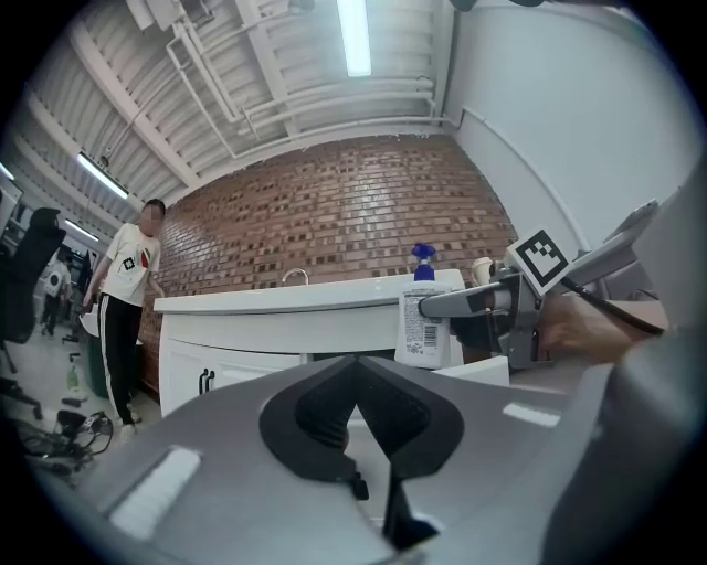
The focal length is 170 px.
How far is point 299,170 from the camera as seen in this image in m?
1.22

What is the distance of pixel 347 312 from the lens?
0.36m

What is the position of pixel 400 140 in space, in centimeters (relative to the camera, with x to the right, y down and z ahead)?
(41.6, -128.8, 123.2)

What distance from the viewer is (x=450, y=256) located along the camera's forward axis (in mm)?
819

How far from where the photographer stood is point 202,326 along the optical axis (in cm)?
38.9

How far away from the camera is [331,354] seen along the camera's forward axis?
1.097 ft

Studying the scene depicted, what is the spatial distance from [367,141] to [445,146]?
721mm

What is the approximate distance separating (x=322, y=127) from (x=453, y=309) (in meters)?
2.04

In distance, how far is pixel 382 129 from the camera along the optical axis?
130.3cm

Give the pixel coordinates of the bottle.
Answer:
(420,321)

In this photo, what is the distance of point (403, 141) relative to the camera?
1221mm

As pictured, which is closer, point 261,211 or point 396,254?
point 396,254

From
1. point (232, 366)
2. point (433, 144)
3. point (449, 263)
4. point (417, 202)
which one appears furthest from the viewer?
point (433, 144)

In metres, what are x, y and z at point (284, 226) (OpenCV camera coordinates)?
(-0.467, -0.360, 1.027)

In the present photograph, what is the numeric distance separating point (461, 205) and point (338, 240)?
819 millimetres

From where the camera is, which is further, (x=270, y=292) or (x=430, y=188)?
(x=430, y=188)

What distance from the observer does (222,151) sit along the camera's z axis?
143.0cm

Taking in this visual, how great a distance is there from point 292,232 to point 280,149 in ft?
3.93
